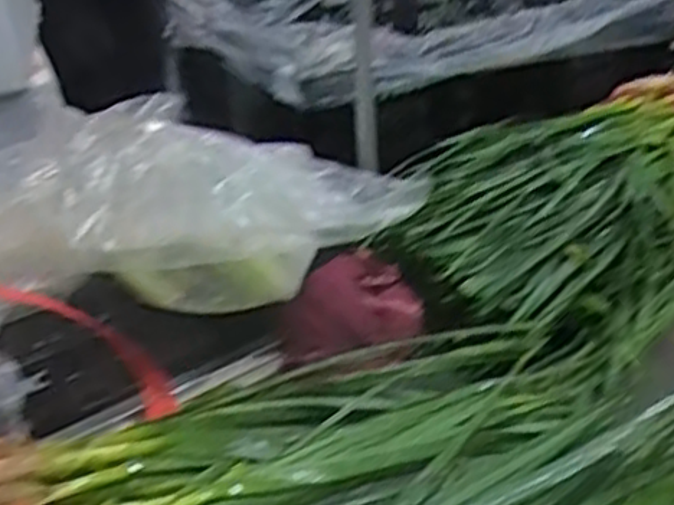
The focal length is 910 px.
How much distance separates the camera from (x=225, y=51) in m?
1.17

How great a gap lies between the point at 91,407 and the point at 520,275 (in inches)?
17.08

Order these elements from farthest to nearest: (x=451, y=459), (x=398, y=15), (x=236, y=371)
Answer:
(x=398, y=15)
(x=236, y=371)
(x=451, y=459)

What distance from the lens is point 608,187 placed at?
0.93 m

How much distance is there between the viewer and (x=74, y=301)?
33.36 inches

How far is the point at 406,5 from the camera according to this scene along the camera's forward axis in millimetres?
1524

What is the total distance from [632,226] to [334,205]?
1.208 ft

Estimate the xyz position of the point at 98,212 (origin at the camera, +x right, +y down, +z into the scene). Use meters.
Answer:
(-0.212, -0.036, 0.813)

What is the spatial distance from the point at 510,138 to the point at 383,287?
0.751 ft

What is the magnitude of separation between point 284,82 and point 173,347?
1.107 ft

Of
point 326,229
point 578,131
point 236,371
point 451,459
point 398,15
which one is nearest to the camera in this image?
point 451,459

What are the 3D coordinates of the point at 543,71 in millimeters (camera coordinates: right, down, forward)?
(271, -238, 1180)

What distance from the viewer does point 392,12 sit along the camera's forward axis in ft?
4.96

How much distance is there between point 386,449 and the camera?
68.7 centimetres

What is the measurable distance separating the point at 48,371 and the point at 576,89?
0.78 metres

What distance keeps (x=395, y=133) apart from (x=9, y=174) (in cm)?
44.7

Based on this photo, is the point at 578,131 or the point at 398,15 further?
the point at 398,15

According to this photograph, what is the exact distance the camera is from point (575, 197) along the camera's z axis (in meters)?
0.92

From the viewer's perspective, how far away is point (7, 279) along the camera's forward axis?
31.91 inches

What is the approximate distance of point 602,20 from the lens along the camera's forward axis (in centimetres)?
116.5

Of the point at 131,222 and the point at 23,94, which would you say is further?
the point at 23,94

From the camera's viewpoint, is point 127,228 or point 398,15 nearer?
point 127,228

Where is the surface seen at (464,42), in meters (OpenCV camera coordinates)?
(0.155, -0.256, 1.097)
